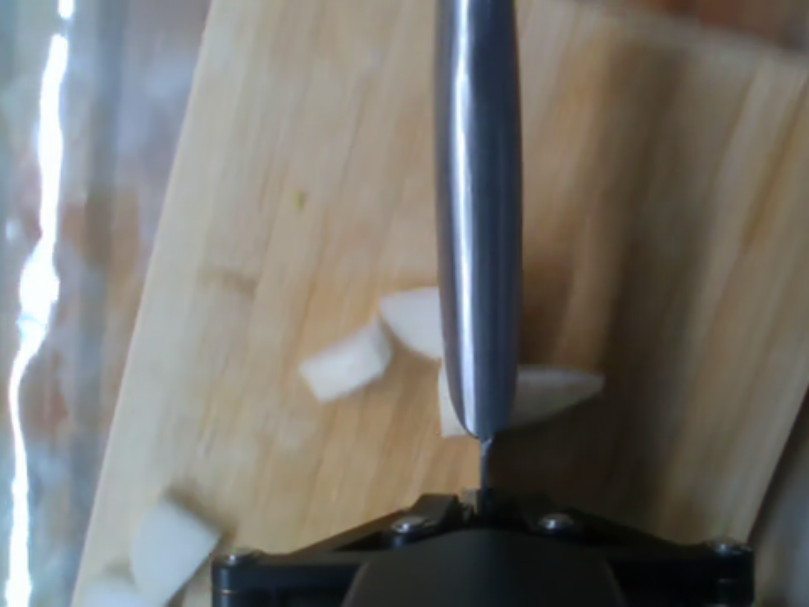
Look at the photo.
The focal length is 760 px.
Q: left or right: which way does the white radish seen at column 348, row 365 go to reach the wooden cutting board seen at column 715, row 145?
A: right
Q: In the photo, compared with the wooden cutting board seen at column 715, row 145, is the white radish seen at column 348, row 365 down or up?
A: down
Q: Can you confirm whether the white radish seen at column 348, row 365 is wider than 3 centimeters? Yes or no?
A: no
